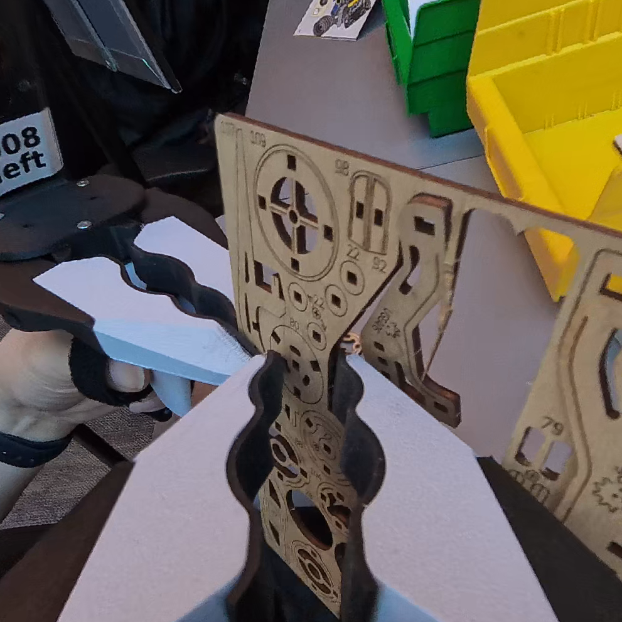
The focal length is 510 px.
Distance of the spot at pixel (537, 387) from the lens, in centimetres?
The spot at pixel (537, 387) has a depth from the camera of 10.0 cm.
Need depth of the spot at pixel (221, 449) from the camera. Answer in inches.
Relative to the camera, the spot at pixel (221, 449) sits at a depth of 3.7 in.
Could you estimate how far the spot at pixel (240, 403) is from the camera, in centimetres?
From the lens, the spot at pixel (240, 403) is about 10.7 cm away.
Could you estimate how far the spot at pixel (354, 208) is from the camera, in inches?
Looking through the camera, the spot at pixel (354, 208) is about 4.6 in away.
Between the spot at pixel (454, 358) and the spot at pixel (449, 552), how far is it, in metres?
The distance of the spot at pixel (449, 552) from the spot at pixel (454, 358) is about 0.230 m.
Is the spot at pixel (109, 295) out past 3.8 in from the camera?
Yes
